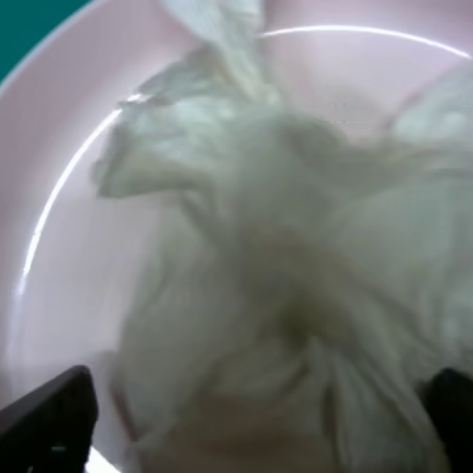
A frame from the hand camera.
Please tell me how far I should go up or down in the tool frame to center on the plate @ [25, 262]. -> The up/down move of the end effector in its own frame that lines it up with the plate @ [25, 262] is 22 mm up.
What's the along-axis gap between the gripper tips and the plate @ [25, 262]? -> The approach-axis offset between the TCP and the plate @ [25, 262] is 20 mm.
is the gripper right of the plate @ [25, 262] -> yes
